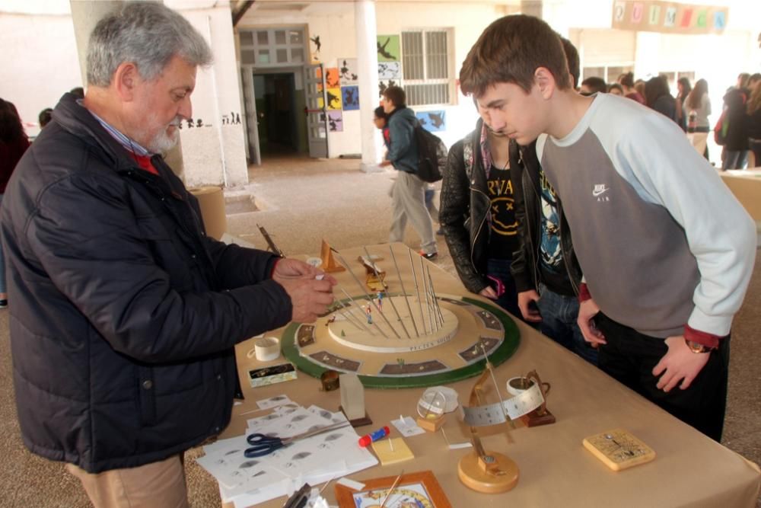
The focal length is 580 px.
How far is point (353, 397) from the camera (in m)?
1.273
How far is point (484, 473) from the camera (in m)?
1.043
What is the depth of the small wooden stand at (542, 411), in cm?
123.6
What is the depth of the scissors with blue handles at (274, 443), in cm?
118.3
